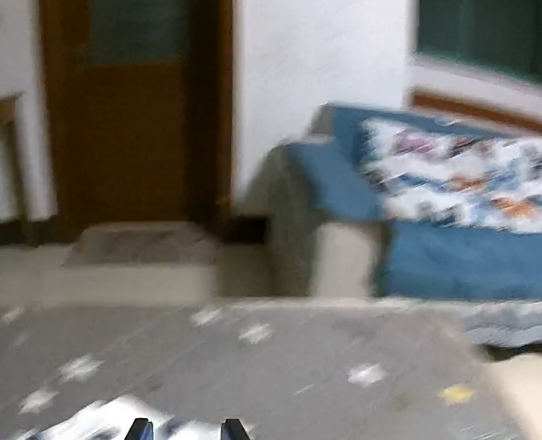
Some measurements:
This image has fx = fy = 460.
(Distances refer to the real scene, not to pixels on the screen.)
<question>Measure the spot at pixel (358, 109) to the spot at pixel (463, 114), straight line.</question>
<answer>~89 cm</answer>
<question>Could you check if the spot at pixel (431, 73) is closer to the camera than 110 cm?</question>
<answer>no</answer>
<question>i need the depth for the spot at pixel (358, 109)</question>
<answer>The depth is 198 cm.</answer>
